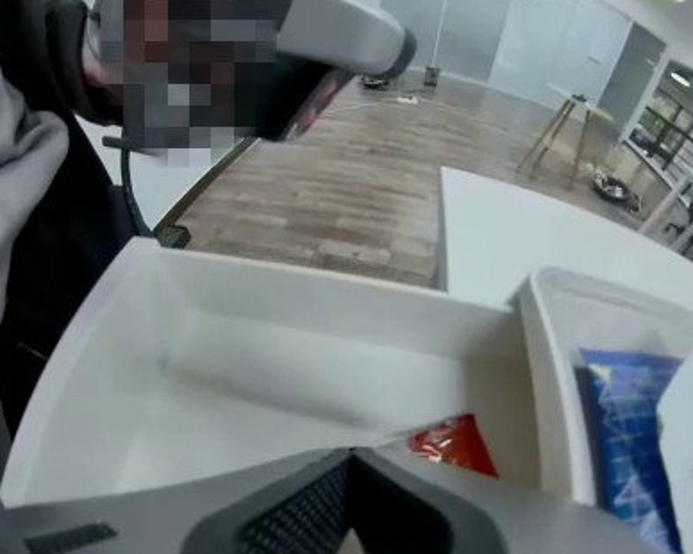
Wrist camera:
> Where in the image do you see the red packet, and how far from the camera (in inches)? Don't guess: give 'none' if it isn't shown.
(459, 444), 4.7 inches
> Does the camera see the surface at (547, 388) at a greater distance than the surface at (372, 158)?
No
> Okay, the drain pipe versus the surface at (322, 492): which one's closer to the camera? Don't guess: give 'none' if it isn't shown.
none
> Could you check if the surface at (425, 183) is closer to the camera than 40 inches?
No
